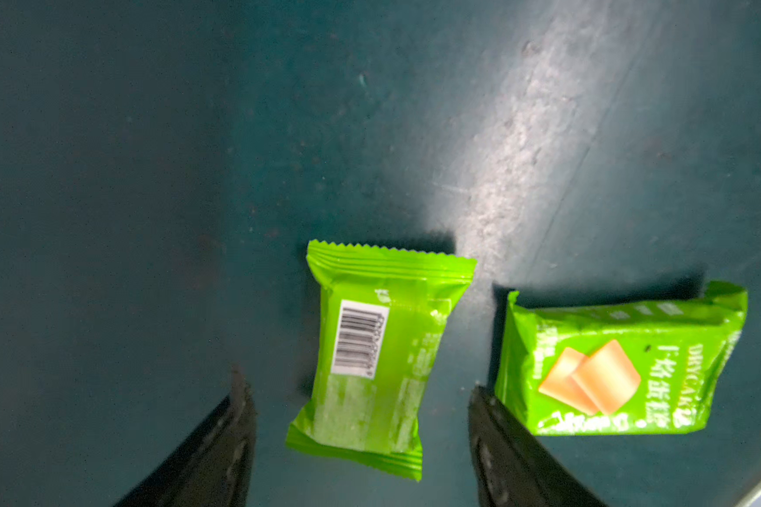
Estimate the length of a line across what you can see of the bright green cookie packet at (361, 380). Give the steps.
Actual size ~ 7.5 cm
Endpoints: (343, 457), (393, 248)
Size in the image = sqrt((393 - 343)**2 + (457 - 248)**2) = 215 px
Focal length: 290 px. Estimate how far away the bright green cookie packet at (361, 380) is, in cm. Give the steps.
Distance from the camera = focal length * actual size / size in the image = 290 * 7.5 / 215 = 10.1 cm
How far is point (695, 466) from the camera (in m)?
0.138
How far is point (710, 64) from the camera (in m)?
0.084
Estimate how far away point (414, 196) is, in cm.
9.6
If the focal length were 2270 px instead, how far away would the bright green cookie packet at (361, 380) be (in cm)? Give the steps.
Distance from the camera = focal length * actual size / size in the image = 2270 * 7.5 / 215 = 79.2 cm
